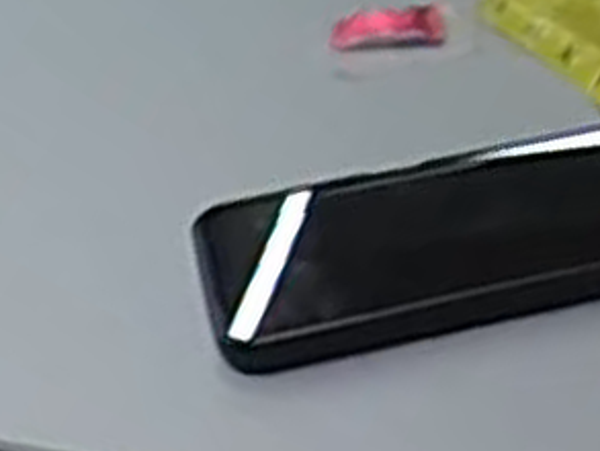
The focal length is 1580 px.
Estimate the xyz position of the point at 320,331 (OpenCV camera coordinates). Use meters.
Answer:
(0.007, 0.035, 0.533)

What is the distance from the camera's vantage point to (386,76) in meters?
0.688

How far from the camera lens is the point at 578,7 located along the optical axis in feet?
2.183

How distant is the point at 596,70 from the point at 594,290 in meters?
0.123

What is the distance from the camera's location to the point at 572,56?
2.126 ft

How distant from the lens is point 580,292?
0.546 metres

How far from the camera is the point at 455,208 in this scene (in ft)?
1.841

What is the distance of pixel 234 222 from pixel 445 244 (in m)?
0.081

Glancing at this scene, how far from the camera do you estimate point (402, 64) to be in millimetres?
690

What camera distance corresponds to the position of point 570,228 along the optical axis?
0.552 meters

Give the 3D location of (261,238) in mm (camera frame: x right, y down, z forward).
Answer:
(-14, 5, 577)

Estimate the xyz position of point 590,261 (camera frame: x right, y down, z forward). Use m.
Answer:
(0.101, 0.013, 0.544)

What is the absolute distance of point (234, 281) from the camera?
575 mm

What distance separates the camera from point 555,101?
25.85 inches
